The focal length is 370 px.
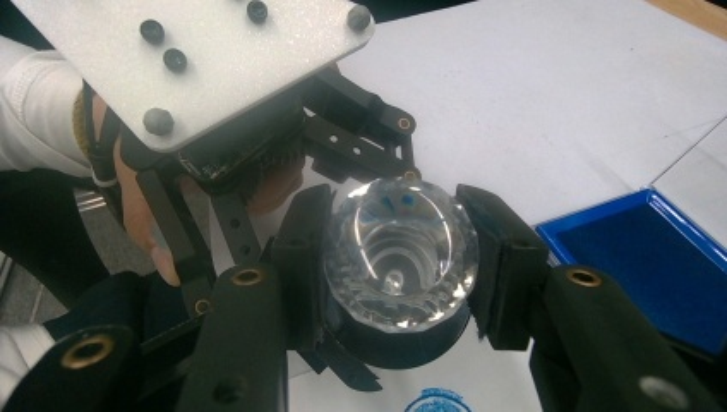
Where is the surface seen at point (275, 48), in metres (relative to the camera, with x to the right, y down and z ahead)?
(-0.021, -0.037, 0.089)

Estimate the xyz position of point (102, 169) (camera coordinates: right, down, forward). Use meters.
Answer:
(-0.122, -0.017, 0.173)

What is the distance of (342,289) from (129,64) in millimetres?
67

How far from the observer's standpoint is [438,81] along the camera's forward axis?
348mm

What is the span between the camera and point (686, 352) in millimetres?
61

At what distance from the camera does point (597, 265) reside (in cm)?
20.5

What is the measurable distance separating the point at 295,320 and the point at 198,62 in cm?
6.1

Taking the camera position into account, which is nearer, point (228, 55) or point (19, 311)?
point (228, 55)

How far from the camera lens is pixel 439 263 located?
0.276 ft

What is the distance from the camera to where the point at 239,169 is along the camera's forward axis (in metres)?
0.13

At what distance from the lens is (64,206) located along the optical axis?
35.8cm

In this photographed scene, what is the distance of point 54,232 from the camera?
0.36 m

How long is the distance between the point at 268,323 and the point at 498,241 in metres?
0.05

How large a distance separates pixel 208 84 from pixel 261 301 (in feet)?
0.17

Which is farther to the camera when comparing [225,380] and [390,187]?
[390,187]

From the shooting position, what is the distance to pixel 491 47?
1.243 ft

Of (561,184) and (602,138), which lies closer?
(561,184)

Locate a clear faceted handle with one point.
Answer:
[400,258]
